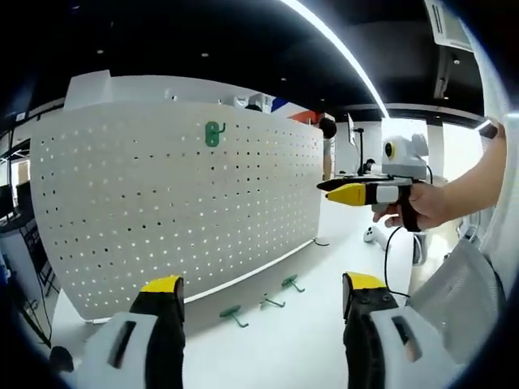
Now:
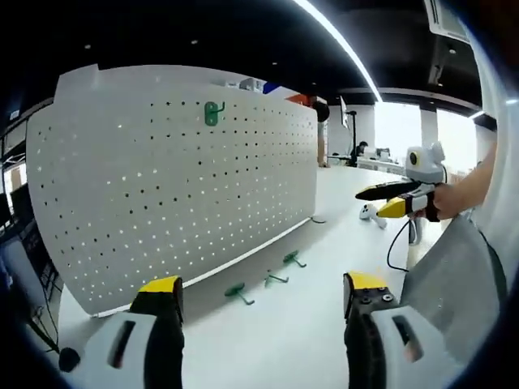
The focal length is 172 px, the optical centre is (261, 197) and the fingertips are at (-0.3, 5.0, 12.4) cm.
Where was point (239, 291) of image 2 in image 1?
[234, 313]
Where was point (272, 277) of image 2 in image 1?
[269, 301]
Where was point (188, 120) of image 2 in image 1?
[189, 140]
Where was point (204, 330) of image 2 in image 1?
[199, 346]
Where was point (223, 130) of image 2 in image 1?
[224, 151]
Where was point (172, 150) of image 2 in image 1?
[173, 170]
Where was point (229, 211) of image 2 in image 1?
[228, 233]
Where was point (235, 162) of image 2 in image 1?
[236, 184]
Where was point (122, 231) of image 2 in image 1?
[121, 247]
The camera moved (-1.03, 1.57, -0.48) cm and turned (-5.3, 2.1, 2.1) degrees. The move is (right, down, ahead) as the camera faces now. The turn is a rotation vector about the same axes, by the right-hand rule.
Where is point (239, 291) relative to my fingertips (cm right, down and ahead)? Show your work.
Same point in image 1: (234, 313)
Lens distortion: too large to triangulate
Depth by eye ≈ 28.6 cm
Right of the camera ≈ -4.1 cm
Down from the camera ≈ 17.6 cm
From the fingertips = (right, down, depth) − fingertips = (-4.1, 17.6, 28.6) − (-0.3, 5.0, 12.4) = (-3.8, 12.6, 16.2) cm
If I closed now, would that point be between the fingertips? no
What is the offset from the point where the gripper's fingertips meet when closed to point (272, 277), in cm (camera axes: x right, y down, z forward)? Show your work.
Same point in image 1: (269, 301)
Lens distortion: too large to triangulate
Depth by eye ≈ 31.7 cm
Right of the camera ≈ 2.2 cm
Down from the camera ≈ 15.9 cm
From the fingertips = (right, down, depth) − fingertips = (2.2, 15.9, 31.7) − (-0.3, 5.0, 12.4) = (2.5, 10.9, 19.3) cm
If I closed now, would that point be between the fingertips? no
